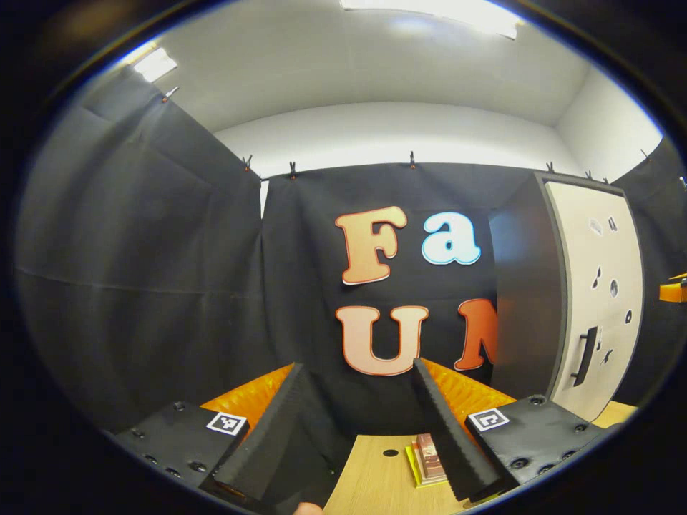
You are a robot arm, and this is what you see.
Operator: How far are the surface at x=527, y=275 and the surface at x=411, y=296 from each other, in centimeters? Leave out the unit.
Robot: 43.8
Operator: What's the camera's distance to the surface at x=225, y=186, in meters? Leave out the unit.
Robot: 0.737
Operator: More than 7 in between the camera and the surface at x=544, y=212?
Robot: Yes
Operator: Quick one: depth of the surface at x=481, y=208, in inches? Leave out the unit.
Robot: 32.2
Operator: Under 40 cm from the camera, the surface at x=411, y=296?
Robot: No
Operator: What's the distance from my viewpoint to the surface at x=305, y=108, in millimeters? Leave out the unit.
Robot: 1777
